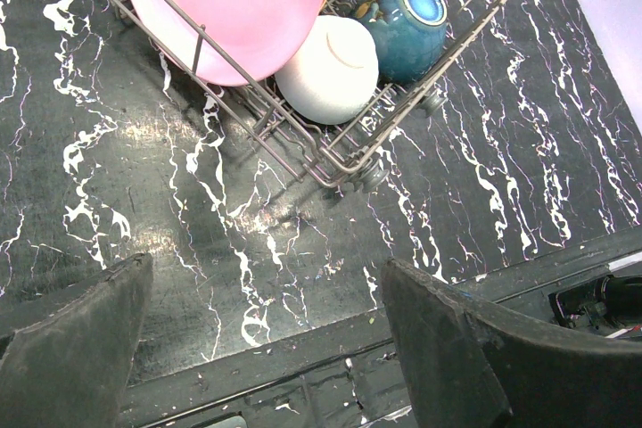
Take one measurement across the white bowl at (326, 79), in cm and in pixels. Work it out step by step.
Physical span ≈ 10.9 cm
Edges: (301, 114), (365, 29)
Span in the image = √((365 - 301)² + (114 - 29)²) = 106 px
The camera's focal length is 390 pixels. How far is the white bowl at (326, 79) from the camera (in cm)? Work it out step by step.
Depth = focal length × physical span / span in the image = 390 × 10.9 / 106 = 40.1 cm
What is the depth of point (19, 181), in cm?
32.6
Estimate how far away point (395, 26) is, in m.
0.425
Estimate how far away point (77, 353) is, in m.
0.093
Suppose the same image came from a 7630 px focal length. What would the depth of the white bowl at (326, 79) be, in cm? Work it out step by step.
Depth = focal length × physical span / span in the image = 7630 × 10.9 / 106 = 784.6 cm
